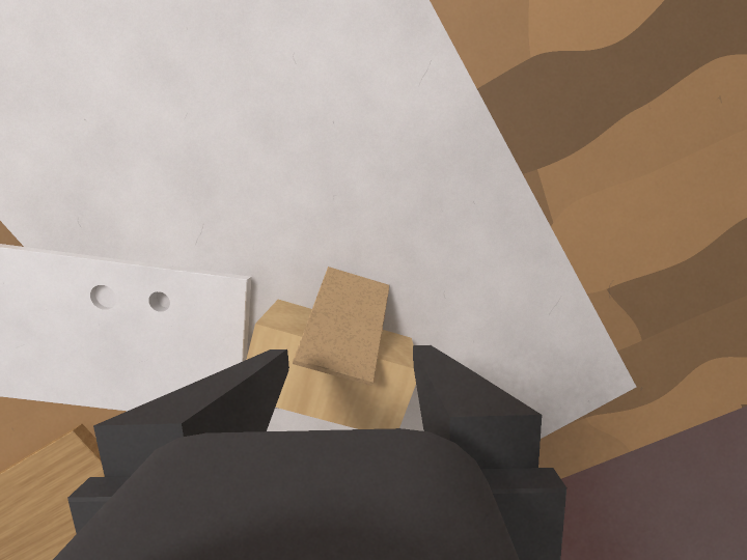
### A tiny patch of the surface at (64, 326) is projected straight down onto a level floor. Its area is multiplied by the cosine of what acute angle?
0 degrees

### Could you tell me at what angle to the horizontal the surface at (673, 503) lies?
90 degrees

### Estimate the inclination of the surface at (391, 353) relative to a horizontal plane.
90 degrees

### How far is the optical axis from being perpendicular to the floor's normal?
77 degrees

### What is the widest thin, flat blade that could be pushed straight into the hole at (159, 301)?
1.3 centimeters

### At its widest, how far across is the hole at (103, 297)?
1.6 centimeters

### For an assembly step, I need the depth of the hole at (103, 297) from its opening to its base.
0.4 centimeters

